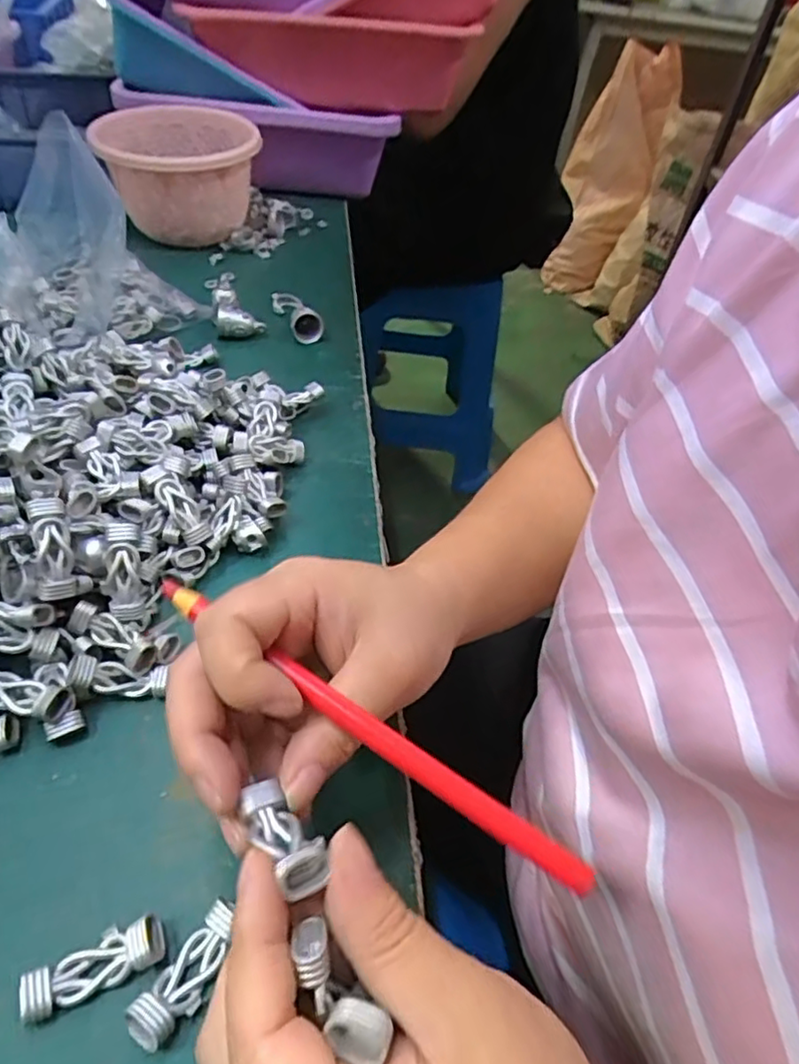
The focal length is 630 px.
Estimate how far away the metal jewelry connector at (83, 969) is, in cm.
21.5
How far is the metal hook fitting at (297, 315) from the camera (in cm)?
52.4
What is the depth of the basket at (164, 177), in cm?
59.4
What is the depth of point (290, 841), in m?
0.180
